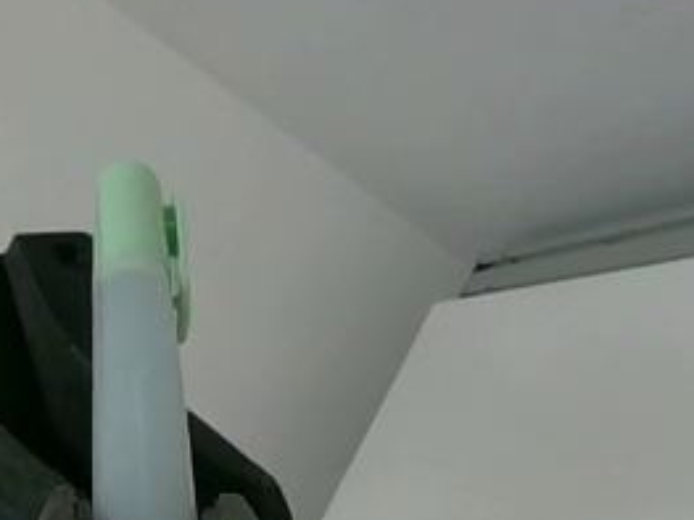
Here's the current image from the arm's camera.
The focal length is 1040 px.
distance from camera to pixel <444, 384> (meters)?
0.764
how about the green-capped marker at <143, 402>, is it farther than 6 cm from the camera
Yes
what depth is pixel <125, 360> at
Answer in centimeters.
15.6
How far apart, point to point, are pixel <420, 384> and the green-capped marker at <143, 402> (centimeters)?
65.8
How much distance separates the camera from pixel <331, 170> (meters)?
0.927
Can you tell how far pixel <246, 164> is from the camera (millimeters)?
894
